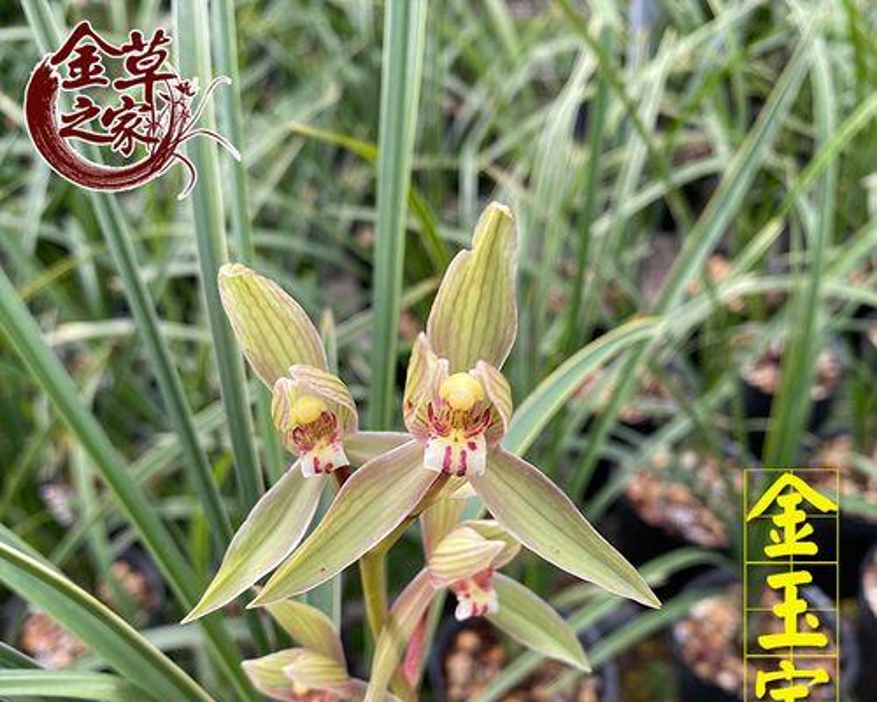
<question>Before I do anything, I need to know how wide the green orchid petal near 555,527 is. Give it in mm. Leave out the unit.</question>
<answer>8</answer>
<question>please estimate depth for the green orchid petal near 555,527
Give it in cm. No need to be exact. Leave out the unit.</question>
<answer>21</answer>
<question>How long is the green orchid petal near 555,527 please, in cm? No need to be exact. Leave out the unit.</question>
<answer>3</answer>
